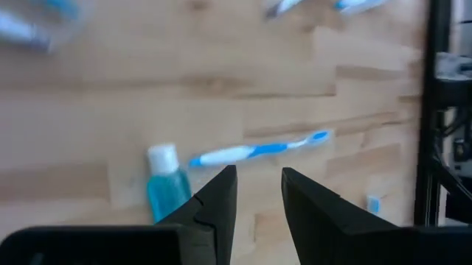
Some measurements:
### If the white cap located at (163,158) is the target, is a leftward correction in the camera view the wrong move?
no

### Is nudging the bottle located at (169,191) to the right in the camera frame the way to close the gap between it and the gripper?
yes

